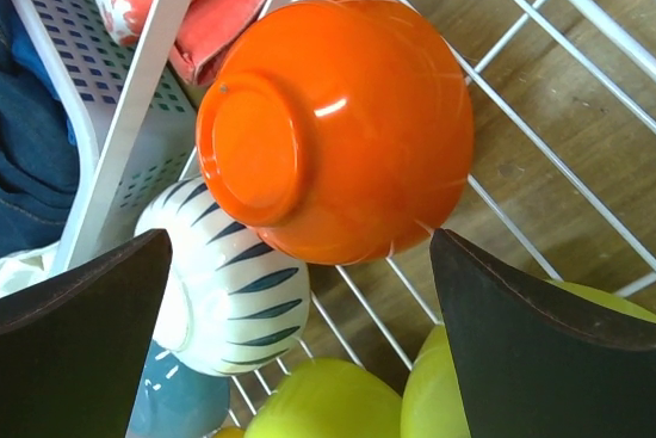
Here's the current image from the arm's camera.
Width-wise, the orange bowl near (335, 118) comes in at ten centimetres.
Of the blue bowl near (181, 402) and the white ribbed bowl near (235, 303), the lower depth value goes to the white ribbed bowl.
